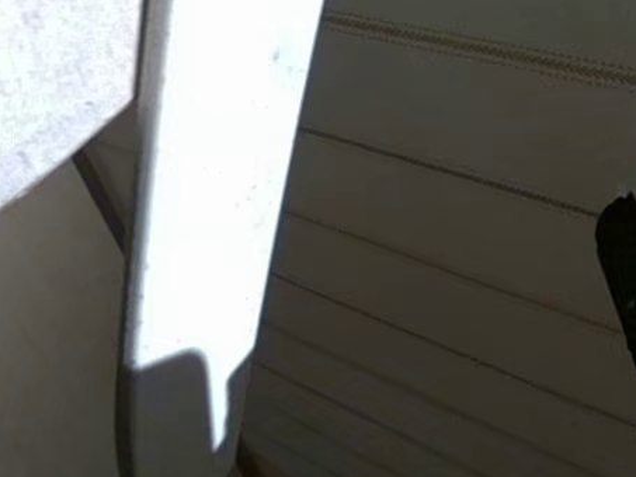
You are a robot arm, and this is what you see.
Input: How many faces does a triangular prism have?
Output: Five faces
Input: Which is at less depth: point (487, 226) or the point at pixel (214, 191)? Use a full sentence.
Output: Between the point at pixel (214, 191) and point (487, 226), the nearer to the camera turns out to be the point at pixel (214, 191).
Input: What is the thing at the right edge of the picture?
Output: It is a dark, nearly black object with a rounded end, only partly in view, and it's not clear what it is.
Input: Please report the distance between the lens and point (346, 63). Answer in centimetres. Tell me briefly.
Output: The distance between the lens and point (346, 63) is 69 centimetres.
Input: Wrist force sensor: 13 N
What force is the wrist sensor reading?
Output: 13 N
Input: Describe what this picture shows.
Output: A brightly lit pale bar crosses in front of a shadowy brownish surface marked with slanting parallel lines, with other pale flat pieces on the left and a dark object on the right.
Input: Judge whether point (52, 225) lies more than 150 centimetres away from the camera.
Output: No.
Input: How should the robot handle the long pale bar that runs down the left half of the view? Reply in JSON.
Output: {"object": "long pale bar", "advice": "Approach slowly and avoid bumping it, since it may be fixed in place", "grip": "If it has to be held, close gently across its narrow width"}
